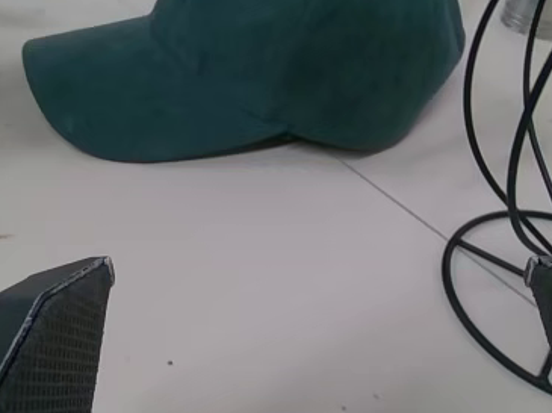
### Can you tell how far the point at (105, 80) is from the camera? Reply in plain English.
The point at (105, 80) sits 13.7 inches from the camera.

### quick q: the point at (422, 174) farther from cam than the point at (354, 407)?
yep

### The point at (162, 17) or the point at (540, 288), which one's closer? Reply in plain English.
Weighing the point at (540, 288) against the point at (162, 17) for camera distance, the nearer is the point at (540, 288).

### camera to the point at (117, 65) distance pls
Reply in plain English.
The point at (117, 65) is at a depth of 14.1 inches.

